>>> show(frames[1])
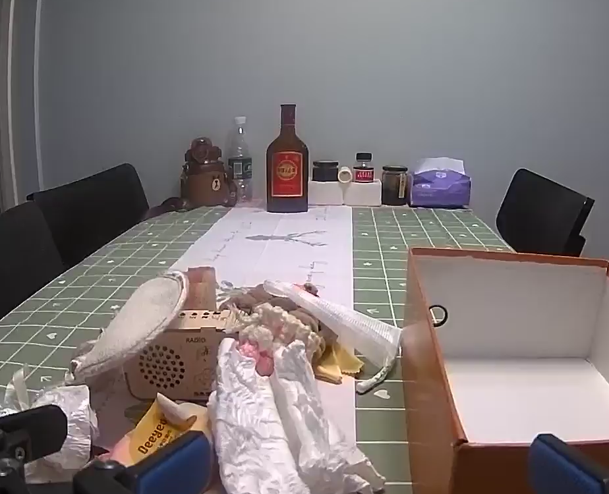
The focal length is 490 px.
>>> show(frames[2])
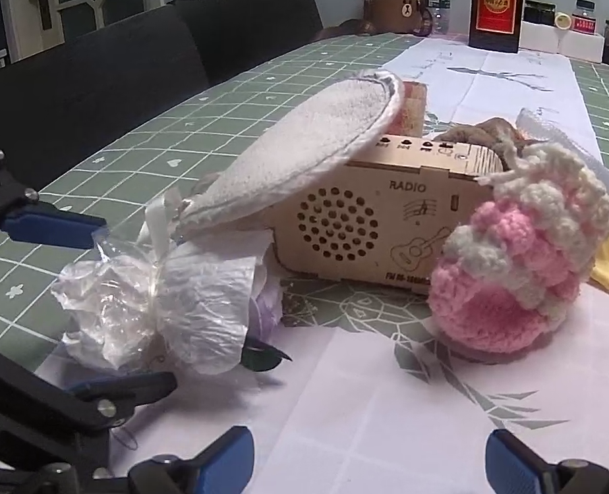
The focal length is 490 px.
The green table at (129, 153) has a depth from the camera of 0.474 metres.
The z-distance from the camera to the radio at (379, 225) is 0.239 metres.
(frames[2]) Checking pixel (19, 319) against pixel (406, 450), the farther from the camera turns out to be pixel (19, 319).
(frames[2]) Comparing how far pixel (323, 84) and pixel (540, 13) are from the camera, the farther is pixel (540, 13).
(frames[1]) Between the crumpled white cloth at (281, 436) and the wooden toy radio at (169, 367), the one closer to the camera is the crumpled white cloth.
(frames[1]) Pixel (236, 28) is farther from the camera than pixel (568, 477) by 1.136 metres.
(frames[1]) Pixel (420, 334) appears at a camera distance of 0.336 metres.
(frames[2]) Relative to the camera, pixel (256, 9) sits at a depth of 0.810 metres.
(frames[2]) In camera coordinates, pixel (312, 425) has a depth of 0.191 metres.
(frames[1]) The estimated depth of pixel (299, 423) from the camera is 0.308 metres.
